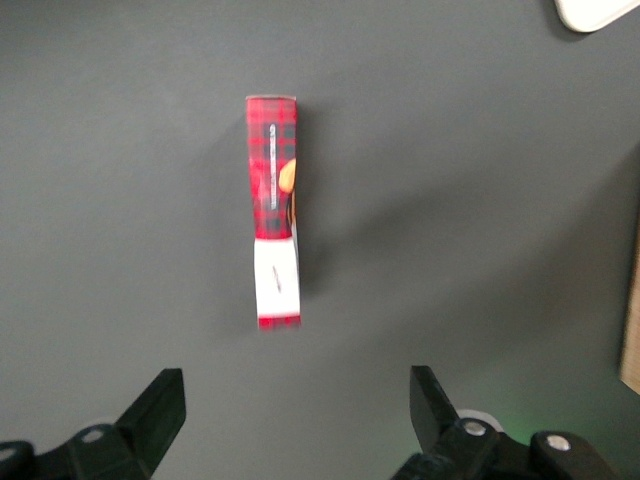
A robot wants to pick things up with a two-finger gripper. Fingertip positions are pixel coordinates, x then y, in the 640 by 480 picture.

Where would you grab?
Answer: [[243, 214], [306, 213]]

